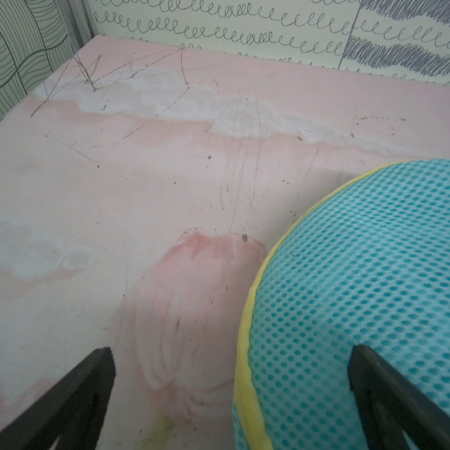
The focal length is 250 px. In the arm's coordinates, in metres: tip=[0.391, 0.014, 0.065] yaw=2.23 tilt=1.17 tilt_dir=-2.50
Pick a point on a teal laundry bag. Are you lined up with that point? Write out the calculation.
Teal laundry bag: at (440, 272)
Going straight down, the gripper lands at: (228, 386)
Gap right in the image ≈ 0.092 m
Gap up in the image ≈ 0.032 m
Image right, in the arm's axes = (cos(yaw), sin(yaw)) = (cos(2.23), sin(2.23)) = (-0.612, 0.790)
Image up, in the arm's axes = (-sin(yaw), cos(yaw)) = (-0.790, -0.612)
Move = gap right * image right + gap up * image up = 0.092 * (-0.612, 0.790) + 0.032 * (-0.790, -0.612) = (-0.082, 0.053) m
Target = tip + move = (0.391, 0.014) + (-0.082, 0.053) = (0.309, 0.067) m
Distance to move = sqrt((-0.082)^2 + 0.053^2) = 0.098 m
Lined up (within 0.02 m)? 0.098 >= 0.02, so no
